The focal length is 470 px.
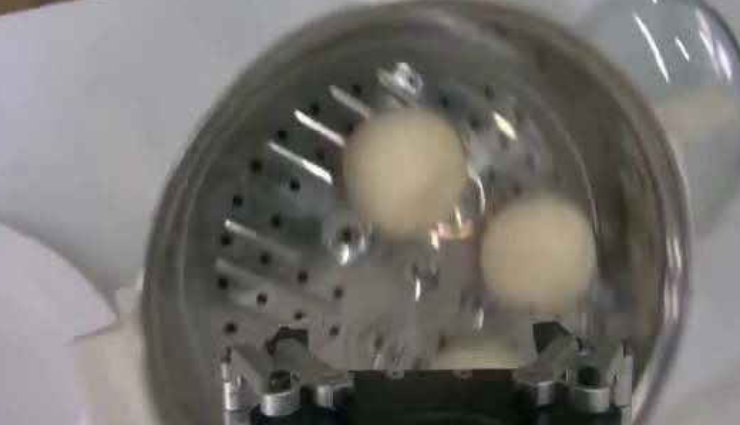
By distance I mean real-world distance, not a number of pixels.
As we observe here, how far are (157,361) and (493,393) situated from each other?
145mm

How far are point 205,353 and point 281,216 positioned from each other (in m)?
0.087

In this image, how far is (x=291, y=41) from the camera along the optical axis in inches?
8.00

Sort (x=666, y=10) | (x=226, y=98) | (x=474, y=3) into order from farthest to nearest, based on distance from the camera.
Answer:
(x=666, y=10)
(x=474, y=3)
(x=226, y=98)

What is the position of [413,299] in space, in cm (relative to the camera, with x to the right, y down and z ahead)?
(2.8, 5.6, 30.3)

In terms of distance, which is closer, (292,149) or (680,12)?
(292,149)

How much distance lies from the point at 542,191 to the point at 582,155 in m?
0.036

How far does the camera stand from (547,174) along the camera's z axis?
31.5 centimetres

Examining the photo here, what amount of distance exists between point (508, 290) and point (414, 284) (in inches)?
2.33

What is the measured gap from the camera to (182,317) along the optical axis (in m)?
0.260

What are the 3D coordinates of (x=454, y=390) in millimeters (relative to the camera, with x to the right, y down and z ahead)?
(28, 58, 151)

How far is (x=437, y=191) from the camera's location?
24.8 cm

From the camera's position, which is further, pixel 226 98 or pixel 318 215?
pixel 318 215

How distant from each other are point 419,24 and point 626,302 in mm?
217

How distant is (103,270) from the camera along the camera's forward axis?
395mm

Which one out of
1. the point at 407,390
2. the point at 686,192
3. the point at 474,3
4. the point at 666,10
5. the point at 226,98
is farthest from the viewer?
the point at 666,10

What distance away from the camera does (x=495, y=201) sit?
0.310 metres

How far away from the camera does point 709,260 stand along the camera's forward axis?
20.82 inches

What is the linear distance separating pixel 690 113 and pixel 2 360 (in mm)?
631

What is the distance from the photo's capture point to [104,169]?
391 millimetres

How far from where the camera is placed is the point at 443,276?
307 millimetres

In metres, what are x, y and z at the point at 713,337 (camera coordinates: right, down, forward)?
(0.411, 0.150, 0.535)
